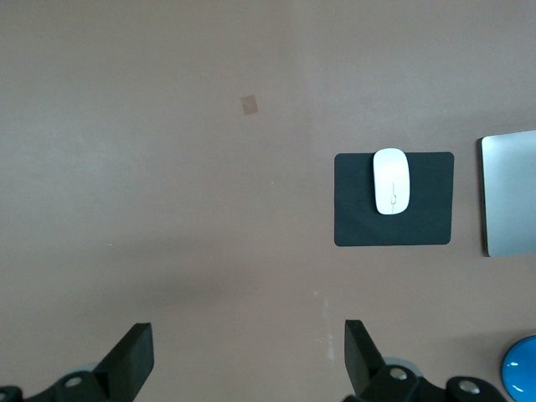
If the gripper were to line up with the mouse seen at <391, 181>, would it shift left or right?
Right.

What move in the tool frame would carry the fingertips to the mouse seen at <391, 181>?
Right: 212 millimetres / up: 68 millimetres / forward: 386 millimetres.

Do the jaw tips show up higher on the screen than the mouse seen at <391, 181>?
No.

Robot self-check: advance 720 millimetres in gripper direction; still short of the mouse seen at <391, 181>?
No.

